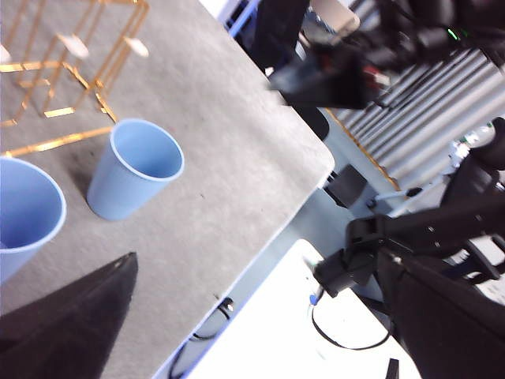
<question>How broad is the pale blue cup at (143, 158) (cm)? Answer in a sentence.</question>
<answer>My estimate is 7.3 cm.</answer>
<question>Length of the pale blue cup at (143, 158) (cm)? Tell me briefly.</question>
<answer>About 11.9 cm.</answer>
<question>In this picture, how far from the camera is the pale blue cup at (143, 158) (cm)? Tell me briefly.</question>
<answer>About 41.7 cm from the camera.</answer>
